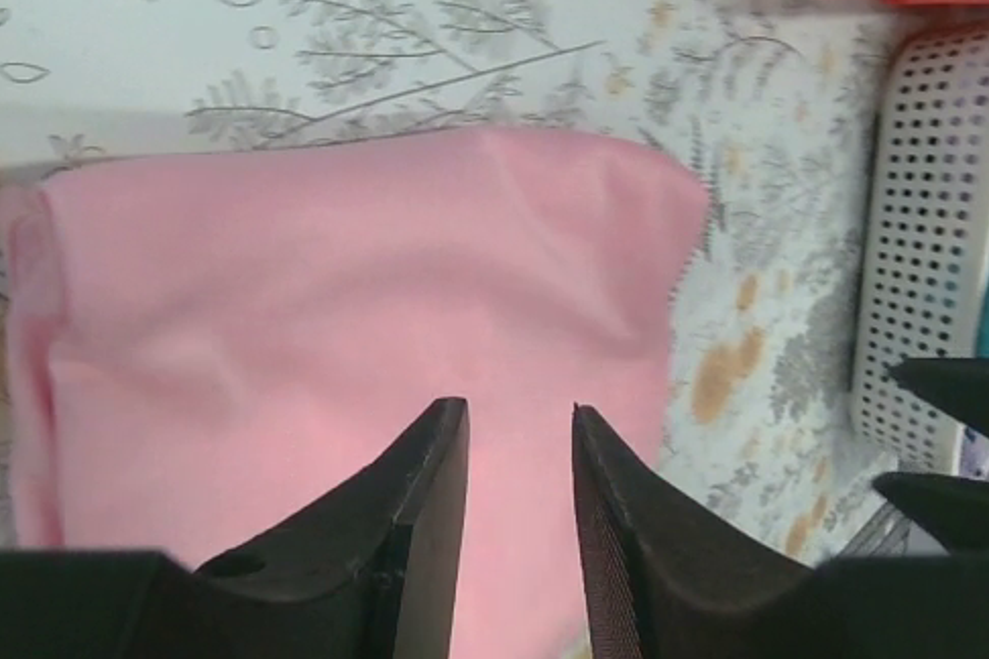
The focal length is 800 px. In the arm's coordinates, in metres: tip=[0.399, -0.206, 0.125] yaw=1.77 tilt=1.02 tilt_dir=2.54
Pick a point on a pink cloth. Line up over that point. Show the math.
Pink cloth: at (233, 322)
Spot straight below the gripper: (257, 339)
Error right in the picture ≈ -0.007 m
Error up in the picture ≈ 0.006 m
Picture right, in the arm's axes = (cos(yaw), sin(yaw)) = (cos(1.77), sin(1.77)) = (-0.198, 0.980)
Picture up, in the arm's axes = (-sin(yaw), cos(yaw)) = (-0.980, -0.198)
Move = error right · picture right + error up · picture up = -0.007 · (-0.198, 0.980) + 0.006 · (-0.980, -0.198) = (-0.004, -0.008) m
New position = tip + move = (0.399, -0.206) + (-0.004, -0.008) = (0.395, -0.214) m
Distance to move = √((-0.004)² + (-0.008)²) = 0.009 m
Lined up before moving (within 0.02 m)? 0.009 < 0.02, so yes
